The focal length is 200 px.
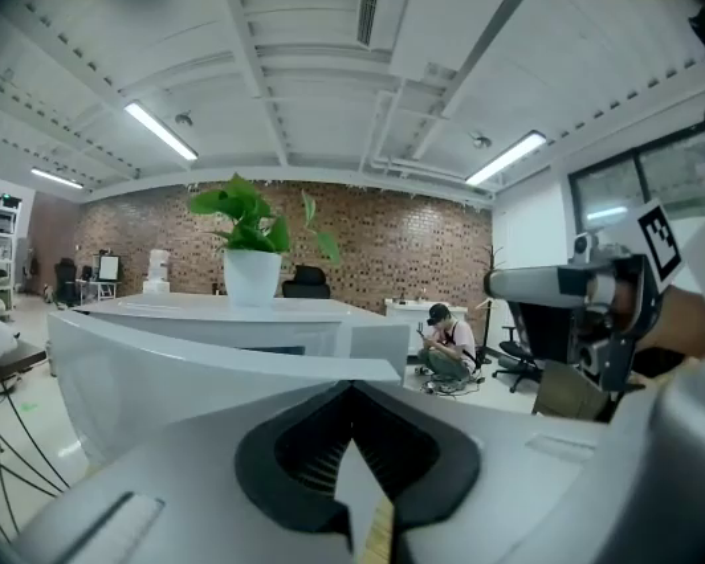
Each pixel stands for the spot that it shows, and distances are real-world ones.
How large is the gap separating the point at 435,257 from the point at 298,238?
2032mm

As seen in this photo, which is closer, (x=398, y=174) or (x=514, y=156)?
(x=514, y=156)

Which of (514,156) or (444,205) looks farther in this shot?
(444,205)

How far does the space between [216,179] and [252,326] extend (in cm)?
341.1

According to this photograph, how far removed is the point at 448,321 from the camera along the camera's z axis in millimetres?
2211

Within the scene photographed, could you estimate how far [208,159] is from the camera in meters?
2.49

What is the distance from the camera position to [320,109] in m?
1.81

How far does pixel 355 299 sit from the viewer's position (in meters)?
2.79

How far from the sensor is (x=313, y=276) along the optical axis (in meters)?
1.75

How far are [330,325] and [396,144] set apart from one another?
9.494 ft

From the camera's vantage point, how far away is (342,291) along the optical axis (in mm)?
2755

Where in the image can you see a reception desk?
(190, 376)

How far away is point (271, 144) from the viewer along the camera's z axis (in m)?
2.37

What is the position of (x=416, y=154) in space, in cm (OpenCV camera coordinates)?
(83.1, -167.2, 230.8)

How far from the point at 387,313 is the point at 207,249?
276.0 centimetres

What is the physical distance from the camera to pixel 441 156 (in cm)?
241.9

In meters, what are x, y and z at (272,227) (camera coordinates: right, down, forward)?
(-0.133, -0.092, 0.316)

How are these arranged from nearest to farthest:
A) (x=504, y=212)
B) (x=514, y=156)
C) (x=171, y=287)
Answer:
(x=514, y=156) → (x=171, y=287) → (x=504, y=212)
